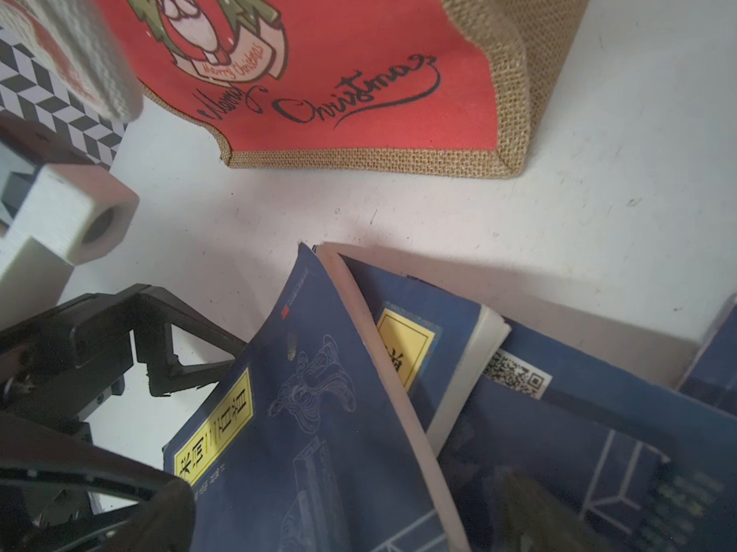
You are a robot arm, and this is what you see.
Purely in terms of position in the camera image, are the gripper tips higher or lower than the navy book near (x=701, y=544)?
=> higher
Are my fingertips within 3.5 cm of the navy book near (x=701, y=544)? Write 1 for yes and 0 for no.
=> 0
